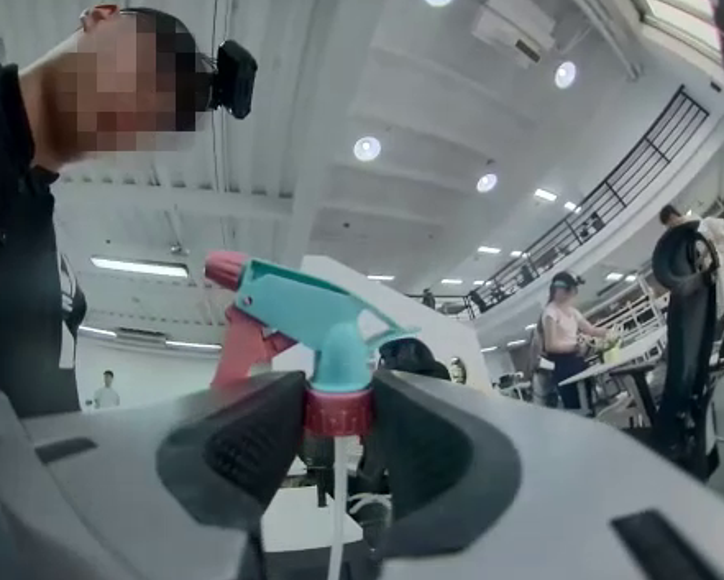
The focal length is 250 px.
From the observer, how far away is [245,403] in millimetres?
74

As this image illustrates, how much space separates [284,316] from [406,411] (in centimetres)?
6.4

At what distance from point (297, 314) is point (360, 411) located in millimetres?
51

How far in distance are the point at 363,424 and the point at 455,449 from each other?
50 millimetres

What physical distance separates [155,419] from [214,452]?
1.8cm

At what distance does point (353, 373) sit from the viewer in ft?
0.359

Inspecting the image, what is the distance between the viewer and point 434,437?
74 millimetres

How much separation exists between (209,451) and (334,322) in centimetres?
7.1

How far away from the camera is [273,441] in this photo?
84 millimetres

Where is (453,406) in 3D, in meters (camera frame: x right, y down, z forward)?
(0.028, 0.036, 0.073)

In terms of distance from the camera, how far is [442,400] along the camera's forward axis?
0.257ft

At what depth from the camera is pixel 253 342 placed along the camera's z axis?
0.106 metres

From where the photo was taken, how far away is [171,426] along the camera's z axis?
2.03 inches

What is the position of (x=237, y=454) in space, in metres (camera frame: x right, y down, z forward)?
(-0.036, 0.051, 0.065)

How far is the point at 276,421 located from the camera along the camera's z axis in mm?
86

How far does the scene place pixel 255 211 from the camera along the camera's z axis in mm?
1840

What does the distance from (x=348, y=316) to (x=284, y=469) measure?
0.071 m

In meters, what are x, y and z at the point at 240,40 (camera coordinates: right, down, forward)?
(-0.637, -1.323, 0.822)
